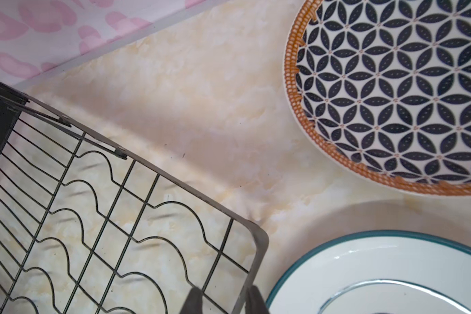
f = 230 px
1. Suppose the plate at column 395, row 301 gets nudged to the right in the picture; would it end up more centred? Format: JSON
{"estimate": "no"}
2. Would it be wrong to say the part of the dish rack at column 60, row 246 is in the left half of the picture? Format: JSON
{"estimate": "no"}
